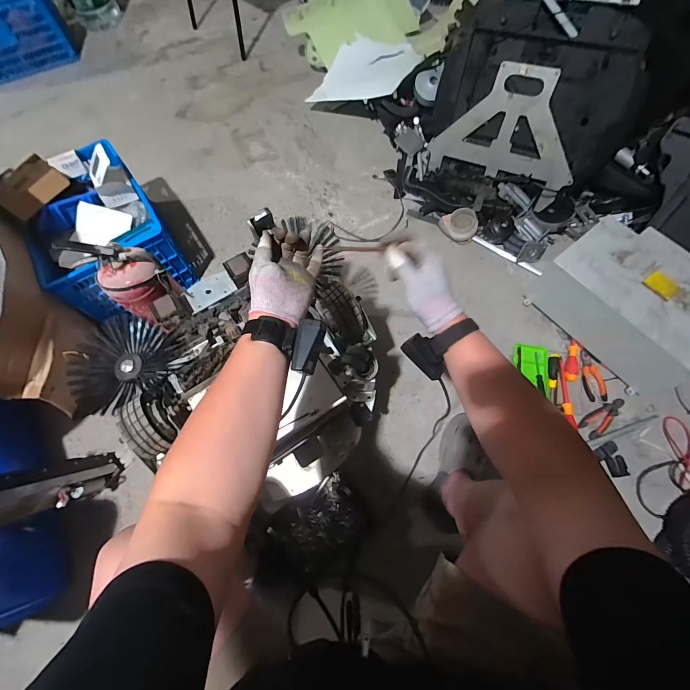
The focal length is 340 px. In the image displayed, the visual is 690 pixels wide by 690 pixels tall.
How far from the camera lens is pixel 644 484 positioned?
2.928 feet

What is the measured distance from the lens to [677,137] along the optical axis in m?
0.919

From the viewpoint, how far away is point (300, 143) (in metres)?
1.404

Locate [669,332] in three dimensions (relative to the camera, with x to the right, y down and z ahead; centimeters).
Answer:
(80.5, -3.1, 83.7)

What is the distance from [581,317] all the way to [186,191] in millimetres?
1461

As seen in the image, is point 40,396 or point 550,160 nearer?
point 40,396

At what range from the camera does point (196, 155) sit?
1.428 metres

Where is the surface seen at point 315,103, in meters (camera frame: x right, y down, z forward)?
(-0.128, -1.058, 1.478)

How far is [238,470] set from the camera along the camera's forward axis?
1.091 ft

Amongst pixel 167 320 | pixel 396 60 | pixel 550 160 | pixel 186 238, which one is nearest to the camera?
pixel 167 320

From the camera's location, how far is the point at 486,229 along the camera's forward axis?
1.164 metres

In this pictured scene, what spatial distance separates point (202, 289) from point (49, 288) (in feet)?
1.423

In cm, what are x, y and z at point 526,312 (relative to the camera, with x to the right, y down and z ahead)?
(59.2, -10.7, 110.4)

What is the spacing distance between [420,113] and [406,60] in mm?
450

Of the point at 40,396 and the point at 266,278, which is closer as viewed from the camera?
the point at 266,278

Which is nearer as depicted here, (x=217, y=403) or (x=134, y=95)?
(x=217, y=403)

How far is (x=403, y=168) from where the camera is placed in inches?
51.42

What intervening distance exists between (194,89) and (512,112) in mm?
1411

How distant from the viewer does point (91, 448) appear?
1016 mm

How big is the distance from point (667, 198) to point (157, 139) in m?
1.901

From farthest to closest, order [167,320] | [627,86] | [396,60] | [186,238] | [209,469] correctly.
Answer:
[396,60] → [186,238] → [627,86] → [167,320] → [209,469]

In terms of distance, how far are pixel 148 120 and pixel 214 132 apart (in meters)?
0.354

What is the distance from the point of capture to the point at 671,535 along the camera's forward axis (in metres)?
0.816
